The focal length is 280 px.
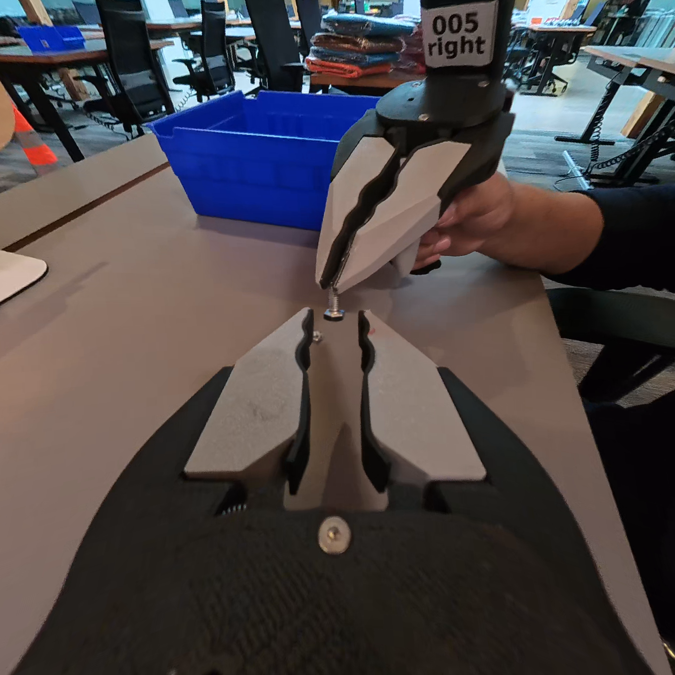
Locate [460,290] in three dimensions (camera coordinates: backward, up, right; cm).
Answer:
(-28.5, 4.8, 12.4)

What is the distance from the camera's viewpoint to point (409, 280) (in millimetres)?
295

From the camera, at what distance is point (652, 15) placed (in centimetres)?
379.4

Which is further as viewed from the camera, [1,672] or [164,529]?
[1,672]

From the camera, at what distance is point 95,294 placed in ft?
0.917

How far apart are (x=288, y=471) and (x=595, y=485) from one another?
198 mm

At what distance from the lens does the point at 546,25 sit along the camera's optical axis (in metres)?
3.864

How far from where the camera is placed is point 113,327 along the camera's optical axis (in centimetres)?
25.1

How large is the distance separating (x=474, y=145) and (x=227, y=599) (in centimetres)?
19.1

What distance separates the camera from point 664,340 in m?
0.327

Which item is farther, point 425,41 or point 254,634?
point 425,41

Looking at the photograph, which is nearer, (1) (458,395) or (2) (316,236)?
(1) (458,395)

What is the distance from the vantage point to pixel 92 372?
0.719ft

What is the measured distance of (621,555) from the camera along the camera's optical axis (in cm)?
14.6

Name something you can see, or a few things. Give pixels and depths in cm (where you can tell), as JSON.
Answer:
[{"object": "tiny nut", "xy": [317, 336]}, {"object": "blue bin", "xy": [255, 164], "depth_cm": 30.6}, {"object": "small silver bolt", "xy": [333, 306], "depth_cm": 14.2}, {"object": "grey table", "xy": [146, 328], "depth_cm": 25.0}]

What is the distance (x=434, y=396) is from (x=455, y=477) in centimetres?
2.5

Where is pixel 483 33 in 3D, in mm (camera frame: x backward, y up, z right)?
(-148, 159, 77)
